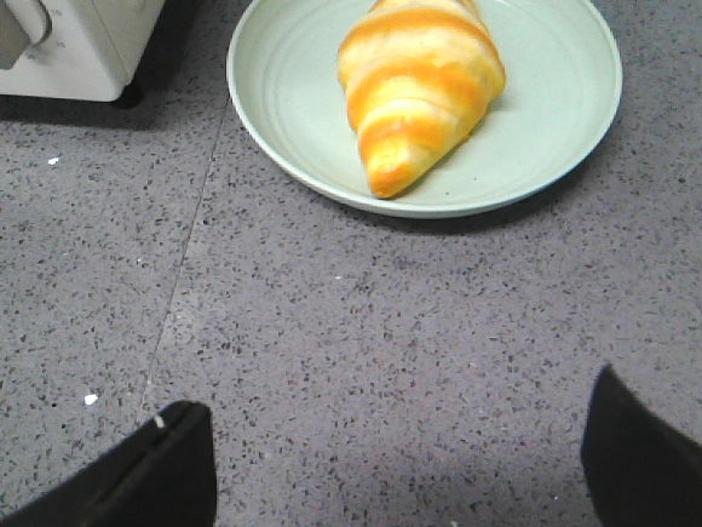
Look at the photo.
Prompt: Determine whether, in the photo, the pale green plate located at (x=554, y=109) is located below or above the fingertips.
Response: In the photo, the pale green plate located at (x=554, y=109) is above the fingertips.

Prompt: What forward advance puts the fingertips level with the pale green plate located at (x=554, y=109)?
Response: 22.4 centimetres more.

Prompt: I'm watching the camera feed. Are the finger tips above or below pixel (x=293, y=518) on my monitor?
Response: In the picture, the finger tips are above pixel (x=293, y=518).

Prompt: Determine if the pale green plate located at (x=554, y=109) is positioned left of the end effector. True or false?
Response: False

